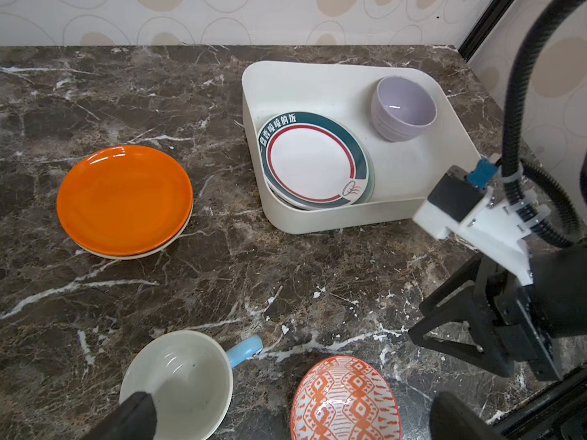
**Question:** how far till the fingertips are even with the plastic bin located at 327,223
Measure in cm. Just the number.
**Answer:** 30.0

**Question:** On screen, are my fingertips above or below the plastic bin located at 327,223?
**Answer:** below

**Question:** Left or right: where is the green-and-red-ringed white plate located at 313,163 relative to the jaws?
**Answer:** right

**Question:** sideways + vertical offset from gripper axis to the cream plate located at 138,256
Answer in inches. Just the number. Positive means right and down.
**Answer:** [-7.0, 2.7]

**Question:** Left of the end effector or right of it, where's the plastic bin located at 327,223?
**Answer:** right

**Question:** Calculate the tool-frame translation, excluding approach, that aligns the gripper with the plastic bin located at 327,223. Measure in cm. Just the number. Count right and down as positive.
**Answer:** [5.5, 5.6]

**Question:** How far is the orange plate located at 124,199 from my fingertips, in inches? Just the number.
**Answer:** 14.2

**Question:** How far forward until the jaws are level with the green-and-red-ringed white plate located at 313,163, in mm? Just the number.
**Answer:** 393

